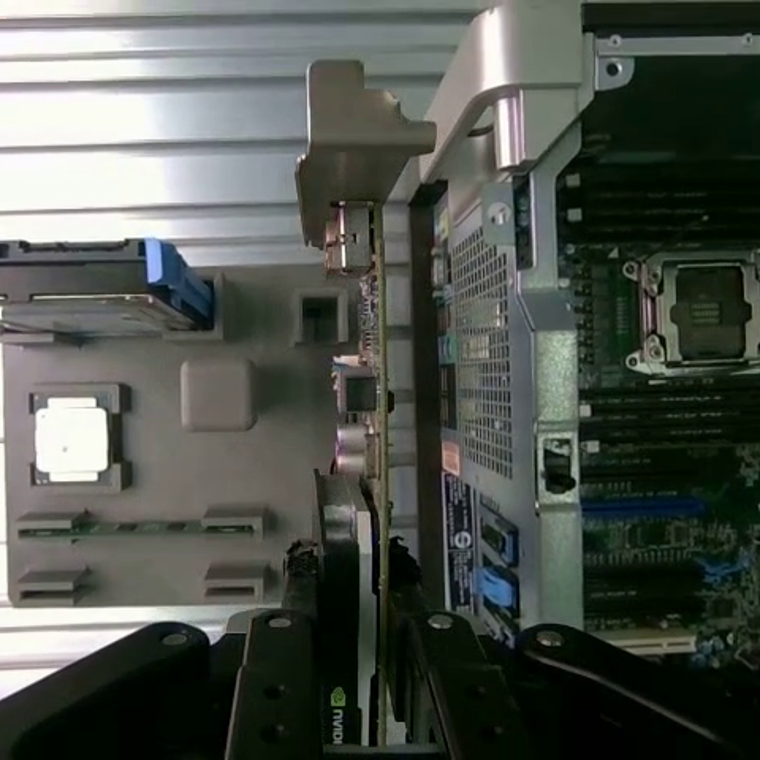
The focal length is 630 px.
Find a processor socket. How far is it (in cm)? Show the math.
Pixel: (706, 304)
Edges: (703, 254), (707, 374)
Apparent span = √((707 − 703)² + (374 − 254)²) = 120 px
True span ≈ 7.4 cm
Distance from the camera = focal length × true span / apparent span = 630 × 7.4 / 120 = 38.9 cm
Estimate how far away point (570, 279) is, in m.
0.377
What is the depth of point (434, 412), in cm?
37.9
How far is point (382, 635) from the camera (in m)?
0.133
